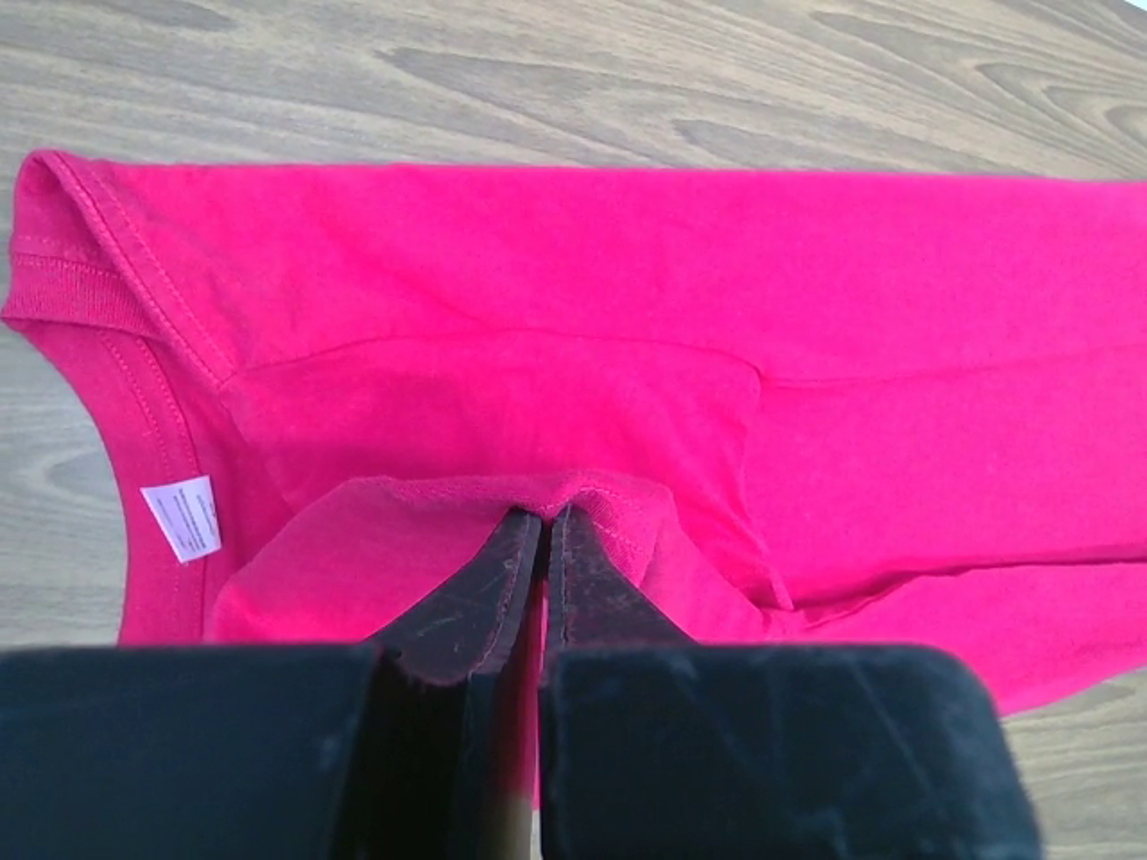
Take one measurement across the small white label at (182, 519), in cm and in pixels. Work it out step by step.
Actual span ~ 2.4 cm
Edges: (175, 485), (190, 559)
Span in the image = sqrt((190 - 175)**2 + (559 - 485)**2) = 76 px
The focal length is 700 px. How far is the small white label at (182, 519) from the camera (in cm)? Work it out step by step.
Depth = focal length * actual span / span in the image = 700 * 2.4 / 76 = 22.1 cm
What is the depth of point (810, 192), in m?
0.313
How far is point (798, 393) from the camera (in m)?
0.317
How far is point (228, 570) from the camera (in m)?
0.242
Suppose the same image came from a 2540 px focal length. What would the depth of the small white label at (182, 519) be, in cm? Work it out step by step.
Depth = focal length * actual span / span in the image = 2540 * 2.4 / 76 = 80.2 cm
